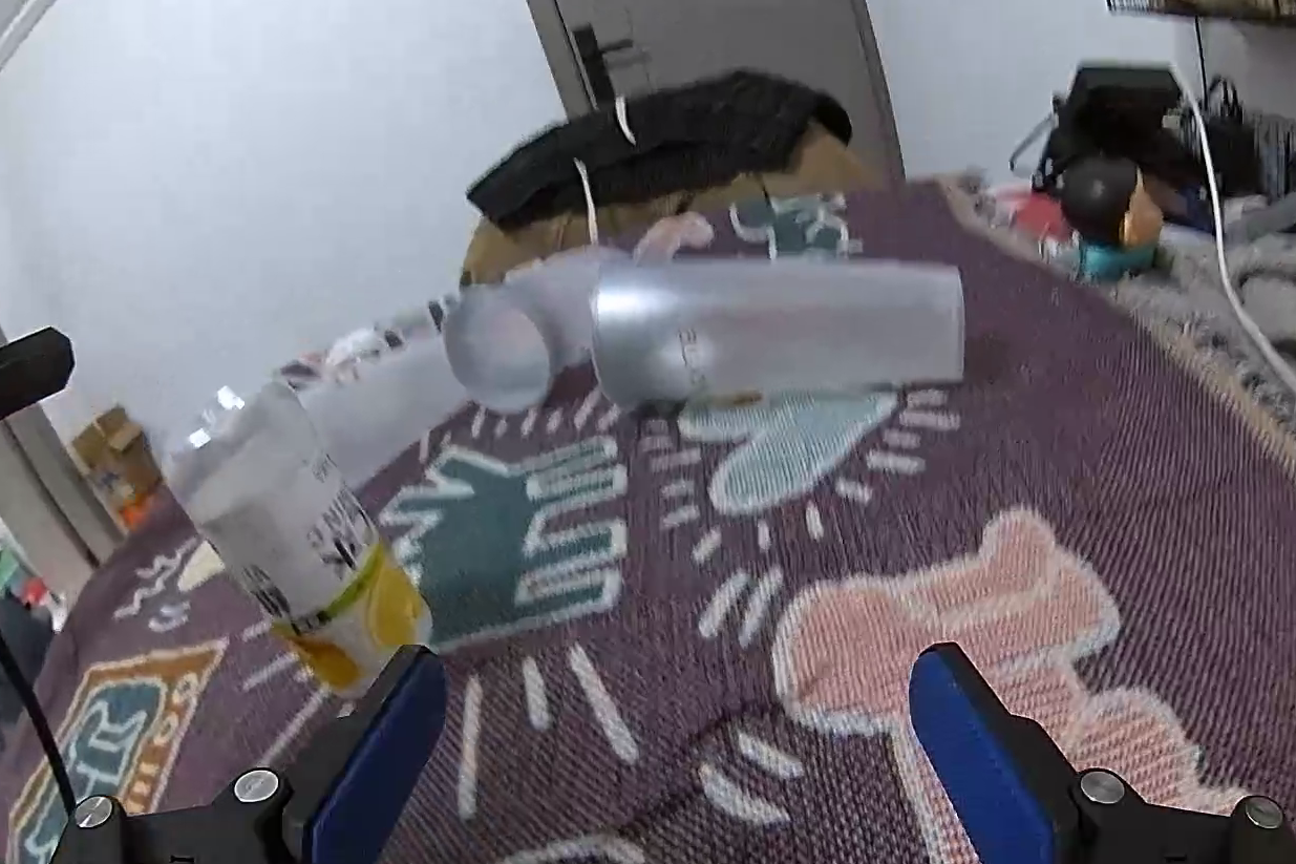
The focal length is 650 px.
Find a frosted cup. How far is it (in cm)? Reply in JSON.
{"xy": [678, 330], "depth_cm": 31.7}
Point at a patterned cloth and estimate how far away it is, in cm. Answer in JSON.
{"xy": [678, 818], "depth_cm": 16.9}
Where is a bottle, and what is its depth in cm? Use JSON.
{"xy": [253, 477], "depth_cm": 18.8}
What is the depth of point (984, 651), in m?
0.180
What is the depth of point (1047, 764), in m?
0.072
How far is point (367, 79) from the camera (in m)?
1.441
